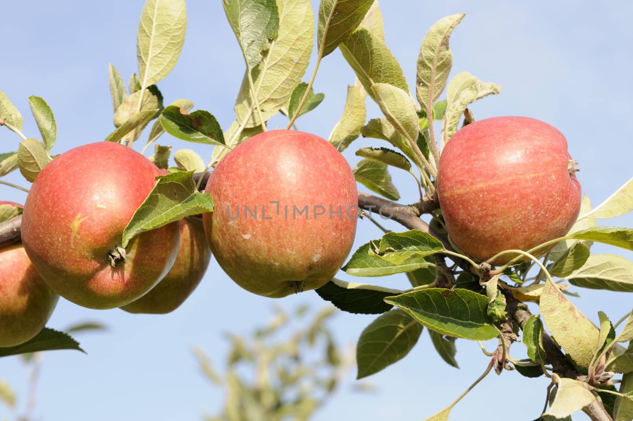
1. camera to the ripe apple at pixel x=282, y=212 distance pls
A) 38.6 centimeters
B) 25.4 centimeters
A
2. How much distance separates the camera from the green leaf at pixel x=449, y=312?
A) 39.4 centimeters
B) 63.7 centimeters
A
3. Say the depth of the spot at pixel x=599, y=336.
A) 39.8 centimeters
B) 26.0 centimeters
A
